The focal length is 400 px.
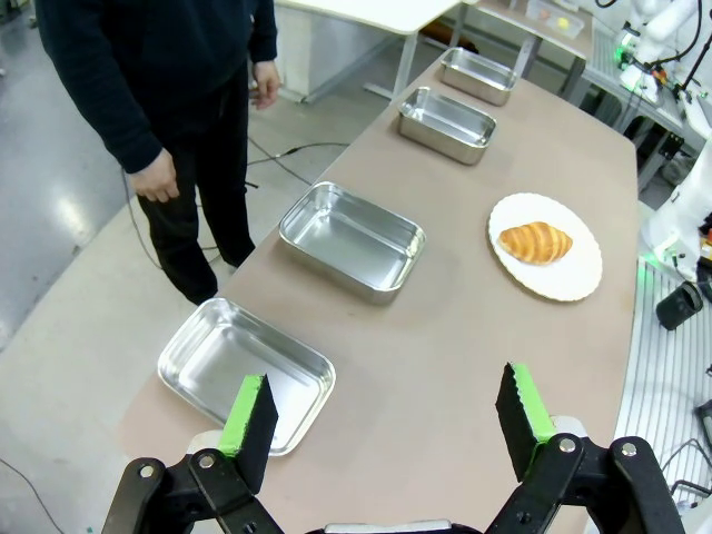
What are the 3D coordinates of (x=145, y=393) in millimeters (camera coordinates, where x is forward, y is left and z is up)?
(443, 264, -150)

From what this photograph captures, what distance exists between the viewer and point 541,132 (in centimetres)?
83.7

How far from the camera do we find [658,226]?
86.4 cm

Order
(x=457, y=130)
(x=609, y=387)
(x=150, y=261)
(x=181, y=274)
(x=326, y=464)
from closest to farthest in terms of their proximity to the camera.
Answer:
1. (x=326, y=464)
2. (x=609, y=387)
3. (x=457, y=130)
4. (x=181, y=274)
5. (x=150, y=261)

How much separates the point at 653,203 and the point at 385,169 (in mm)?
2124

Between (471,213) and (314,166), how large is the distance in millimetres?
1355

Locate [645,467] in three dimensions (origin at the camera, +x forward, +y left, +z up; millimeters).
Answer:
(73, -72, -48)

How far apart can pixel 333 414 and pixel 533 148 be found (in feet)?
2.27

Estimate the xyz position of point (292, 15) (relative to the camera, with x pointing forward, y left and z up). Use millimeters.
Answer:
(1708, 318, 1282)

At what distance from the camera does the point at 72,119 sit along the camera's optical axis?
1.95 metres

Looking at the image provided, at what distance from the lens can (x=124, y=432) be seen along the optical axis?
1.352 feet

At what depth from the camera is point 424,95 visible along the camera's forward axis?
0.78m

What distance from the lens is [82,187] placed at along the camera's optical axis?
1691 millimetres

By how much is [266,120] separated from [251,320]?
1838 millimetres

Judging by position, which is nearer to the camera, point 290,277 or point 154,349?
point 290,277

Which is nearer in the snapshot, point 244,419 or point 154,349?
point 244,419

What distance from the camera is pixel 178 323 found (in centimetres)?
143.1

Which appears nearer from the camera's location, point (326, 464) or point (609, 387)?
point (326, 464)

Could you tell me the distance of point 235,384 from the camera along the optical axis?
1.530 feet

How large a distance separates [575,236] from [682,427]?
54.0 cm

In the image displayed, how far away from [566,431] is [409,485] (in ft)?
1.28

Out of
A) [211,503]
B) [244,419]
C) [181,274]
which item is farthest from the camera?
[181,274]

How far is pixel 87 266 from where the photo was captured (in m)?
1.50
